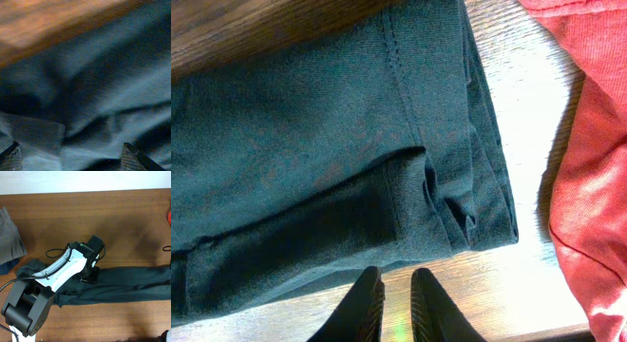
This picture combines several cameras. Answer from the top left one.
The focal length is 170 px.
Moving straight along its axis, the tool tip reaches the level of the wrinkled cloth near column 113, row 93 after 1.8 cm.
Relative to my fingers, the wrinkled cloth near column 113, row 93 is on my right.
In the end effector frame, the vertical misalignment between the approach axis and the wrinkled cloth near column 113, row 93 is 2.8 cm up.
